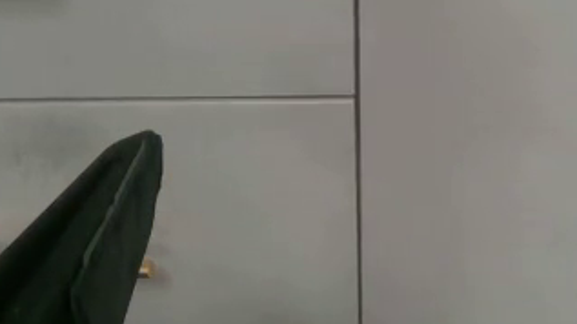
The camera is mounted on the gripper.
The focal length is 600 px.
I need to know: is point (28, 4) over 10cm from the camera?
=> yes
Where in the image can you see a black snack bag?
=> I can't see the black snack bag here.
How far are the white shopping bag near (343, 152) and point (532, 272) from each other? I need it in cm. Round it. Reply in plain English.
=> I don't see the white shopping bag anywhere in the frame.
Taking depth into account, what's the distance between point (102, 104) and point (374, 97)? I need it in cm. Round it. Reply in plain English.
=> The distance separating point (102, 104) and point (374, 97) is roughly 13cm.
